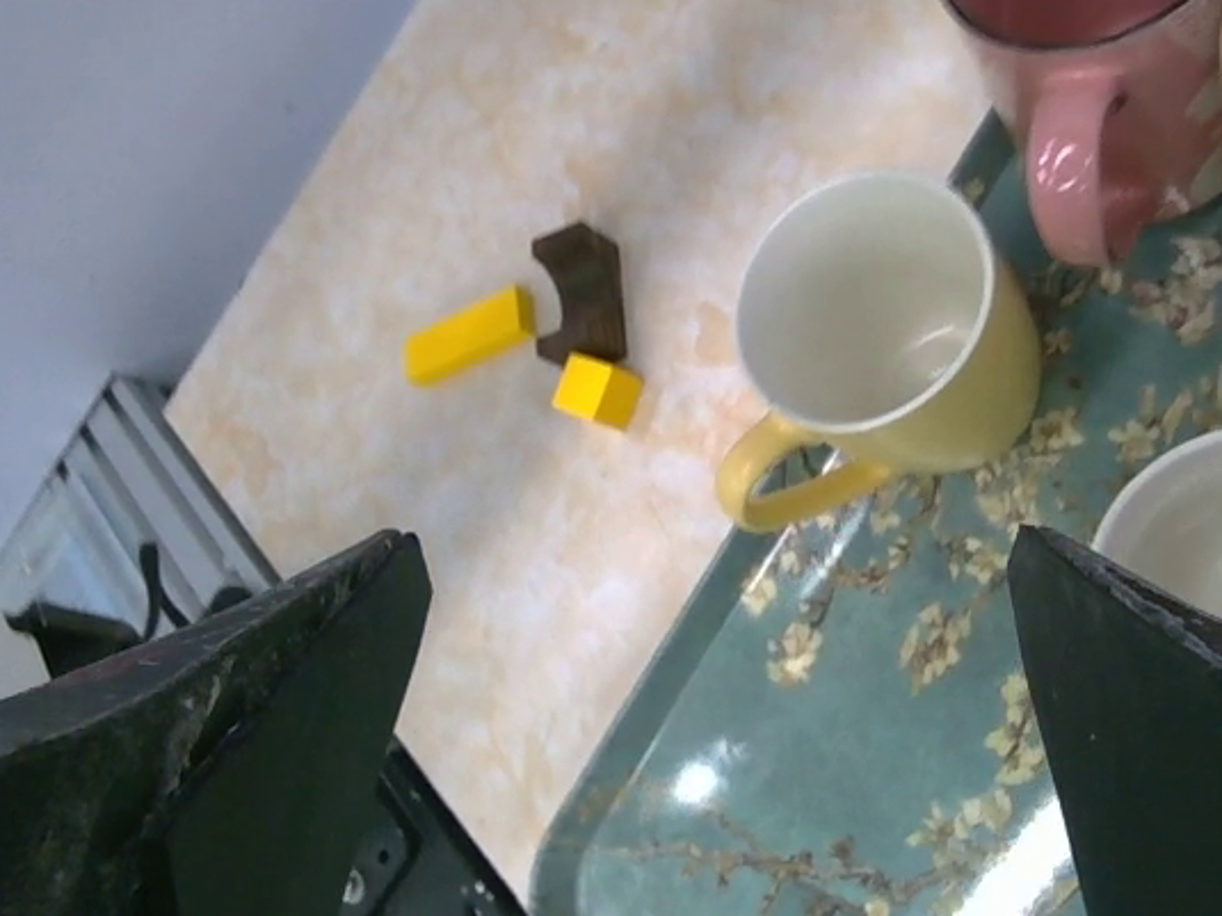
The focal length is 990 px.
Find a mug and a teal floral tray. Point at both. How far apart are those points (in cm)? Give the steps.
Mug: at (887, 334), depth ≈ 35.5 cm
Teal floral tray: at (812, 809), depth ≈ 35.6 cm
Gap in the image plane ≈ 17.4 cm
Depth gap = 35.6 − 35.5 = 0.1 cm
Straight-line distance = √(gap in the image plane² + depth gap²) = √(17.4² + 0.1²) = 17.4 cm
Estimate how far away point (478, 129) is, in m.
0.540
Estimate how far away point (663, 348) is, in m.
0.445
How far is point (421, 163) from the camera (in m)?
0.556
